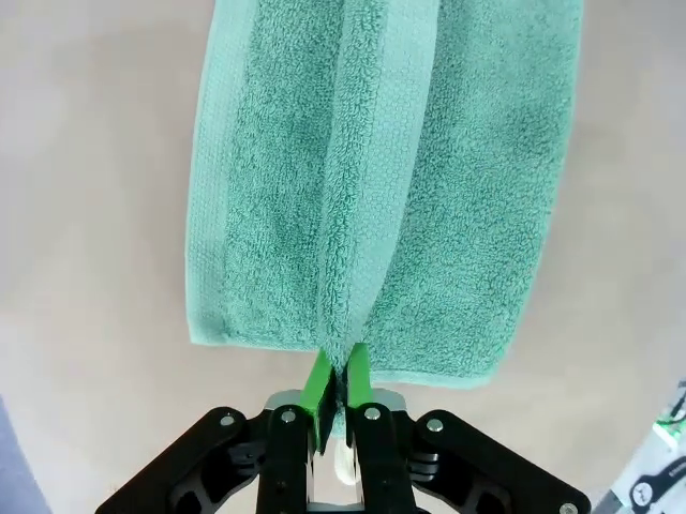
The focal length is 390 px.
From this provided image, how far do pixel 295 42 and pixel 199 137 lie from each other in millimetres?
59

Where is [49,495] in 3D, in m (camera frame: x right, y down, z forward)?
(-0.272, 0.217, 0.239)

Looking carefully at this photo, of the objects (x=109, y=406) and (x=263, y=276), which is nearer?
(x=263, y=276)

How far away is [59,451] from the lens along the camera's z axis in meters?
0.219

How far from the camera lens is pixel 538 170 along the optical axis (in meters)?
0.166

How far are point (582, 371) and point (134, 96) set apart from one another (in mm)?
322

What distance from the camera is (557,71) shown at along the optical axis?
0.151 m

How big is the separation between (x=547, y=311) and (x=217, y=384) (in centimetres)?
20.0

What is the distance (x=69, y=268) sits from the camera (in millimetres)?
176

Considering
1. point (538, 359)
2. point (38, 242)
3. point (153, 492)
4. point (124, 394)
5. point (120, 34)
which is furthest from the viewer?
point (538, 359)

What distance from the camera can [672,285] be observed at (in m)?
0.222

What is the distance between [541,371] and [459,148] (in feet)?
0.532

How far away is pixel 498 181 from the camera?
0.166 metres

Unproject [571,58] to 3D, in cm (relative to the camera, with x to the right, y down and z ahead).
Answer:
(11.4, -10.1, 14.9)

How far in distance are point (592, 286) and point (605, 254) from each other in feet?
0.073

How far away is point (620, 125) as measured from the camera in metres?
0.178

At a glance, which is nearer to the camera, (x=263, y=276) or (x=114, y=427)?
(x=263, y=276)

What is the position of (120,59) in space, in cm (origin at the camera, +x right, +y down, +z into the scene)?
(-10.5, -9.6, 14.5)

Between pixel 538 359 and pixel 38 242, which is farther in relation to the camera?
pixel 538 359

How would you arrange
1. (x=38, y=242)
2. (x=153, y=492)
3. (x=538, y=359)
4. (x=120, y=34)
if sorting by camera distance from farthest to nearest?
(x=538, y=359) > (x=38, y=242) > (x=120, y=34) > (x=153, y=492)

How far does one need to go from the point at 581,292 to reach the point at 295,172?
7.32 inches

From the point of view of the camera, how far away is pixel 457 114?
156 mm

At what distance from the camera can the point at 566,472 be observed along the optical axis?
0.280 metres
